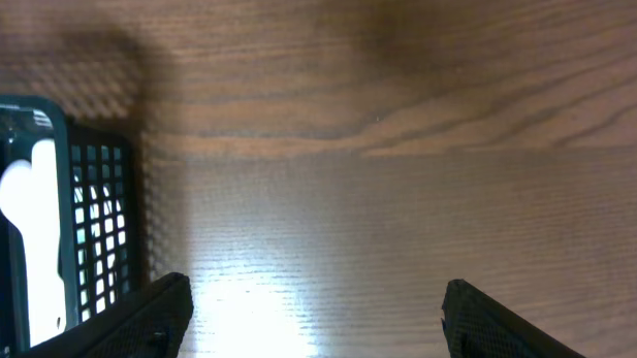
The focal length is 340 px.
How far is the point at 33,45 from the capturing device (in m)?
0.26

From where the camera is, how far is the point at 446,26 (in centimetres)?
24.5

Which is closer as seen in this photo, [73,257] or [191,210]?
[73,257]

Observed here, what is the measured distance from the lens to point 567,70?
0.801 feet

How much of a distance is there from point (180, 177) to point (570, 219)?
11.74 inches

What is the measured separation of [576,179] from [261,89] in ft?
0.80

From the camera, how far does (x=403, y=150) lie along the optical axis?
0.826 feet

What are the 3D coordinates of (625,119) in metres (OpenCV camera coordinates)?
(0.224, -0.044, 0.245)

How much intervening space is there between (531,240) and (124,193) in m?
0.31

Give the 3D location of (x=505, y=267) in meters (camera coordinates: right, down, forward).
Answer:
(0.143, 0.068, 0.255)

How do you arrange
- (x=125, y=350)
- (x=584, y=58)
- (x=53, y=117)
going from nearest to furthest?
(x=125, y=350), (x=53, y=117), (x=584, y=58)

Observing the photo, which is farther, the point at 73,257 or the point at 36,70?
the point at 36,70

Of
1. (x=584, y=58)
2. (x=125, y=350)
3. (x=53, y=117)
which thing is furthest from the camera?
(x=584, y=58)

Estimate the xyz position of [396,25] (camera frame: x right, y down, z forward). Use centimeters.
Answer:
(5.8, -11.3, 24.6)

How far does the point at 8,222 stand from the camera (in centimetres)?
25.7

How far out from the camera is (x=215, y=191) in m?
0.26

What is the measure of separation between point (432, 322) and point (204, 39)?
0.28 meters

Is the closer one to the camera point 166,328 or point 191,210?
point 166,328

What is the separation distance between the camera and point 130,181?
0.25m

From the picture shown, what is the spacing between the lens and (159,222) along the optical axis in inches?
10.29

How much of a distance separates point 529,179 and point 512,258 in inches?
2.42

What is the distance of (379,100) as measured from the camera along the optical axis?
25.0 centimetres

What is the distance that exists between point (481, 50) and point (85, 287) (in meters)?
0.30
